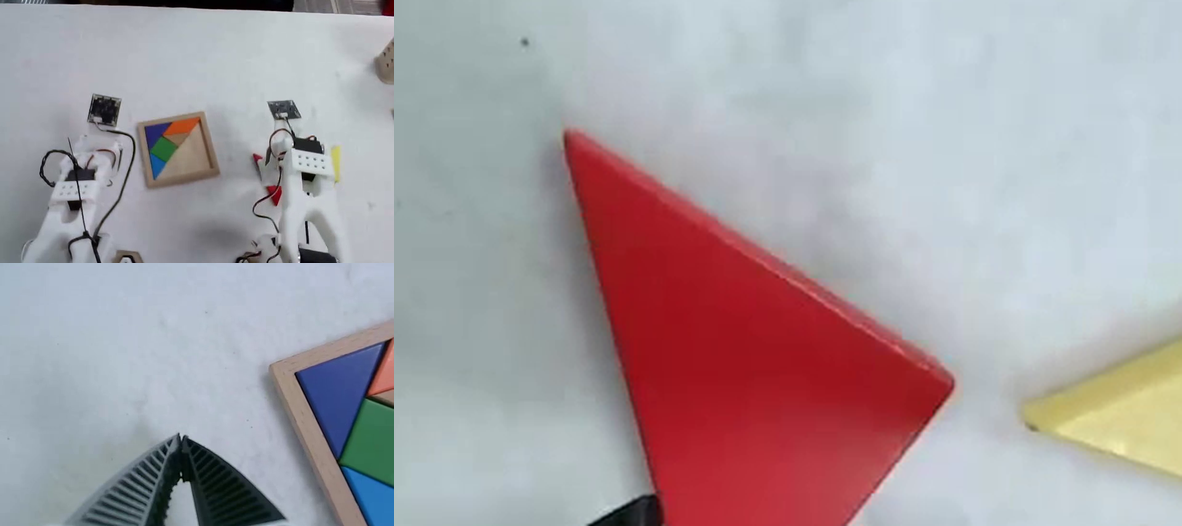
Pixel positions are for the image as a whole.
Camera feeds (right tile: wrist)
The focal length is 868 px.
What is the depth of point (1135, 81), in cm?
12.2
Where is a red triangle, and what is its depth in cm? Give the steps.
Position in the image: (745, 402)
Edge pixels: (635, 410), (900, 337)
Span in the image = sqrt((900 - 635)^2 + (410 - 337)^2) = 275 px
Actual span: about 4.2 cm
Depth = focal length * actual span / span in the image = 868 * 4.2 / 275 = 13.3 cm
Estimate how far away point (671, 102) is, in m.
0.12
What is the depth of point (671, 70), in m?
0.12
